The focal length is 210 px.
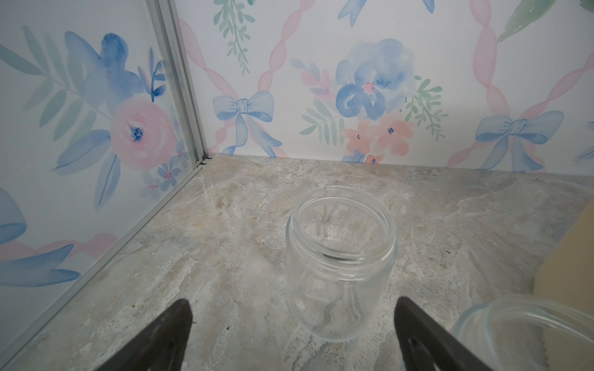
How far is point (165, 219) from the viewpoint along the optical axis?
0.307 m

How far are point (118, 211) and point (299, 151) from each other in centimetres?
36.3

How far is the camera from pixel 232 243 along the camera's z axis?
269 mm

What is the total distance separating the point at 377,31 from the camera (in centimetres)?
37.4

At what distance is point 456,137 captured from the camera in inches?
17.38

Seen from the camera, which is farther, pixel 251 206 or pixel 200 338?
pixel 251 206

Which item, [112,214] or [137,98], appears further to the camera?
[137,98]

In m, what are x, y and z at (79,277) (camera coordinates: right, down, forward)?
(-0.294, 0.114, 0.285)

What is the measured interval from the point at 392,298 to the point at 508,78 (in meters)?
0.450

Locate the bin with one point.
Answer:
(527, 324)

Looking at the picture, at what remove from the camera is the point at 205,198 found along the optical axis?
34.8 centimetres

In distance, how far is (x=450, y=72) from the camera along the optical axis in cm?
38.8

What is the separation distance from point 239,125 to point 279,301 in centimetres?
39.9

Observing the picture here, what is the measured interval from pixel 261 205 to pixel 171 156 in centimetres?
25.8

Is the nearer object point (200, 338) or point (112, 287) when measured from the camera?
point (200, 338)

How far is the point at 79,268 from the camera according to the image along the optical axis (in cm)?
28.4

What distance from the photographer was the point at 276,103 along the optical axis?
46.1cm

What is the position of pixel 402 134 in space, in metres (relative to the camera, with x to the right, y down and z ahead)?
(0.241, -0.112, 0.455)

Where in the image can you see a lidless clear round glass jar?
[340,267]
